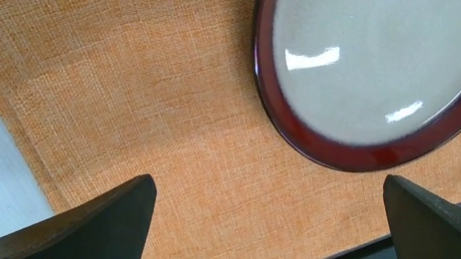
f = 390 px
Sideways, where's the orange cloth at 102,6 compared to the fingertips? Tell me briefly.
About 80 millimeters left, I think.
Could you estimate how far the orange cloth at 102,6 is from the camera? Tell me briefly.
The depth is 187 millimeters.
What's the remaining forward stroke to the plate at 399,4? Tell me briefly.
The plate at 399,4 is 130 millimeters ahead.
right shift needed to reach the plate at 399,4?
yep
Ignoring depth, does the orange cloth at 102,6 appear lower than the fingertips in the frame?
Nope.
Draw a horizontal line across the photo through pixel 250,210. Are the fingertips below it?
Nope.
